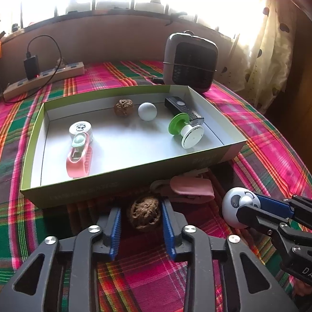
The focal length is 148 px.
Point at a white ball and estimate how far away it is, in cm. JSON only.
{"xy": [147, 111], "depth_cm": 19.0}
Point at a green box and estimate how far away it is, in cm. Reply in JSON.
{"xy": [84, 190], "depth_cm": 11.1}
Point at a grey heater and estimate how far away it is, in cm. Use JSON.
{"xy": [190, 65], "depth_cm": 24.1}
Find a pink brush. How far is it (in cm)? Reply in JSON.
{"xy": [79, 158], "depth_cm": 12.6}
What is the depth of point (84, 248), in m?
0.06
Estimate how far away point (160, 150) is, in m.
0.17
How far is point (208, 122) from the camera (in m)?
0.21
